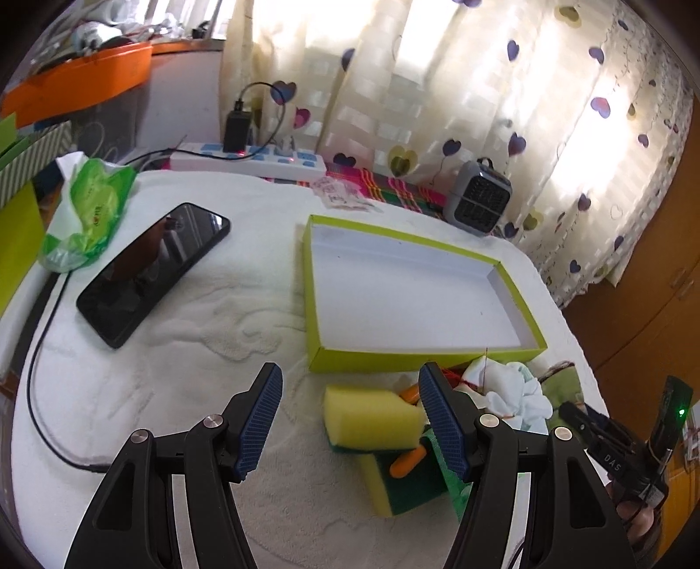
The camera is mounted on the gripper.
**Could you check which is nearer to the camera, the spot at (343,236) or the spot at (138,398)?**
the spot at (138,398)

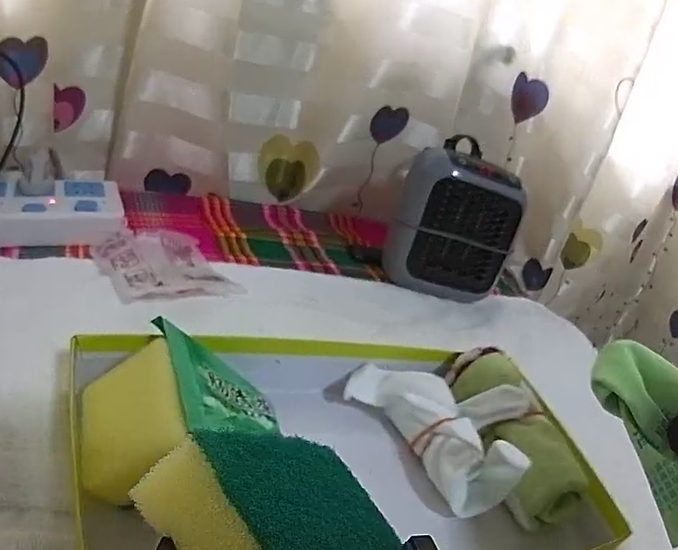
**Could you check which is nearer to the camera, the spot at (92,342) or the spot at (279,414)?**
the spot at (92,342)

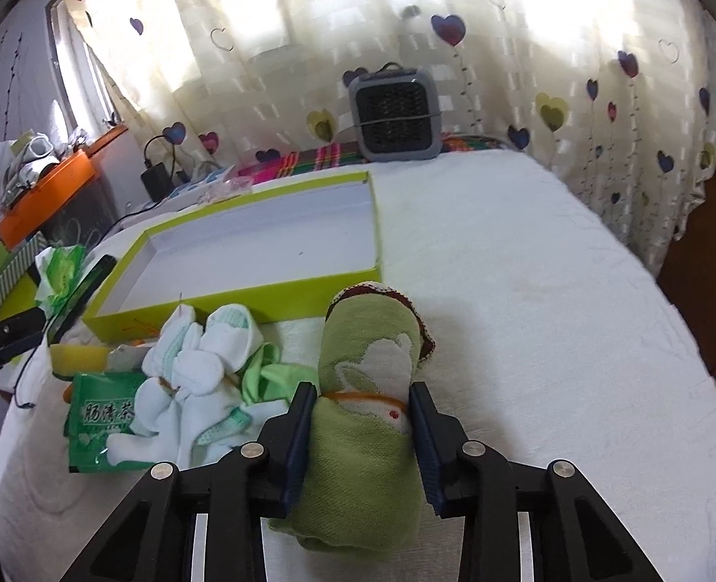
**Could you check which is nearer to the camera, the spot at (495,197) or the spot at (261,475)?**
the spot at (261,475)

